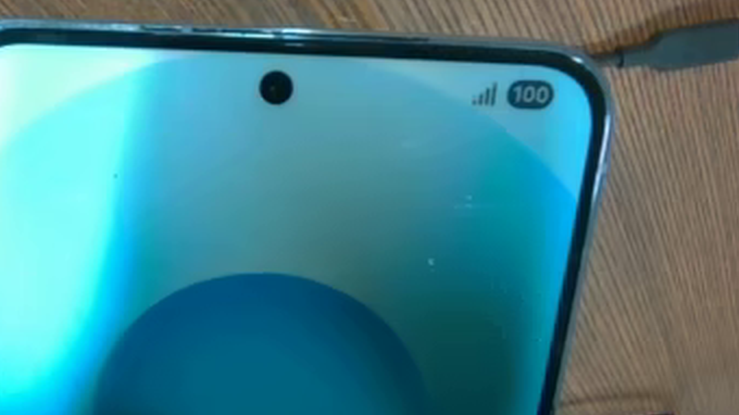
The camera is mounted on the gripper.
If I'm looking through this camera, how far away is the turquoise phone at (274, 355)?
77 millimeters
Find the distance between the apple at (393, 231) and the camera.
This image doesn't seem to have an apple in it.
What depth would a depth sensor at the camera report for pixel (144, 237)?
71 millimeters
